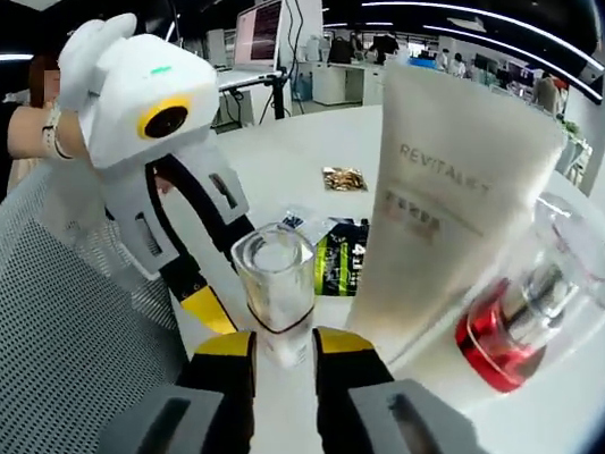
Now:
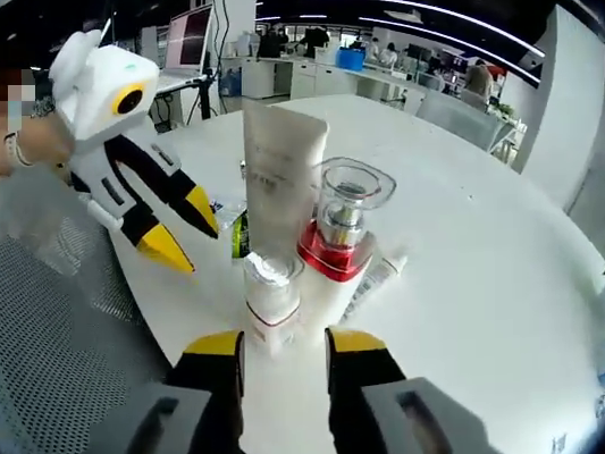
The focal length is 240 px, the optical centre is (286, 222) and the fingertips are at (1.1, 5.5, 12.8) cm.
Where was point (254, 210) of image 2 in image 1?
[379, 254]
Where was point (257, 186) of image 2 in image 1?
[400, 219]
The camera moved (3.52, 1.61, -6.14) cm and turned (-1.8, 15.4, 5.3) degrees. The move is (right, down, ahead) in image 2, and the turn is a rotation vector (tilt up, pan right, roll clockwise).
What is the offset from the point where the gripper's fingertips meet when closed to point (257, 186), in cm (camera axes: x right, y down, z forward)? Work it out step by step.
Match in image 1: (400, 219)
Lens distortion: too large to triangulate
Depth by eye ≈ 14.5 cm
Right of the camera = (x - centre x) × depth / focal length = (257 - 286) × 14.5 / 240 = -1.8 cm
Down from the camera = (y - centre y) × depth / focal length = (186 - 222) × 14.5 / 240 = -2.2 cm
Offset = (right, down, depth) - fingertips = (-1.8, -2.2, 14.5) - (1.1, 5.5, 12.8) = (-2.9, -7.7, 1.7) cm
Between the fingers? no
